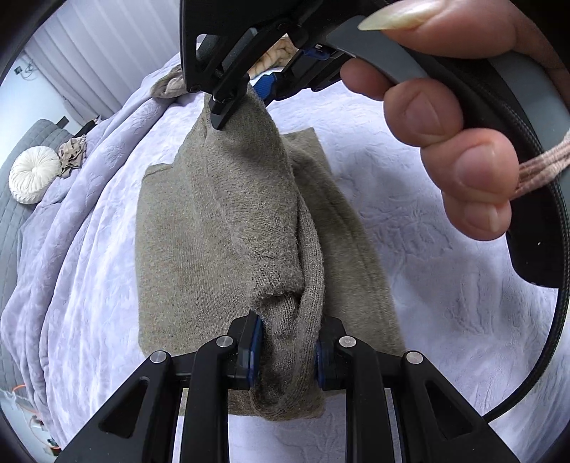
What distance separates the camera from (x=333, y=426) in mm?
113

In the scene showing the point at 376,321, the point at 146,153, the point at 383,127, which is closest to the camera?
the point at 376,321

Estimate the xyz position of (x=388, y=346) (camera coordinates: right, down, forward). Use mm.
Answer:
(62, 62, 112)

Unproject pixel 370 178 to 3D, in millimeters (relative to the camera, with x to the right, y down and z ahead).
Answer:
(79, -61, 190)

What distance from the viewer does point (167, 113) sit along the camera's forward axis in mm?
435

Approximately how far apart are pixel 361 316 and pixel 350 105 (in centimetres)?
25.3

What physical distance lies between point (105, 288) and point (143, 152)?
28.1 cm

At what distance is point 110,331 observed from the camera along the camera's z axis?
21.1 cm

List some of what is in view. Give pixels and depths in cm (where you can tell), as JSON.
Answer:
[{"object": "lavender bedspread", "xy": [445, 302], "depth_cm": 12.7}, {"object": "round cream cushion", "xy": [34, 174]}]

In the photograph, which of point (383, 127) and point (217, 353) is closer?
point (217, 353)

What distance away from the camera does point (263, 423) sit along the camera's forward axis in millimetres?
126

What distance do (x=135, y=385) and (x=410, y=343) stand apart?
0.518ft

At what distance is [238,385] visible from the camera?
0.216ft

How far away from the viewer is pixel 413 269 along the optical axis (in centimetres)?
14.5

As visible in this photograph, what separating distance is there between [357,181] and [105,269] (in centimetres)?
37.4

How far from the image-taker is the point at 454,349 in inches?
4.37

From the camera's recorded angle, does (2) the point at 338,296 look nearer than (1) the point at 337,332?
No

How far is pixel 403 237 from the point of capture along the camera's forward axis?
0.519 ft
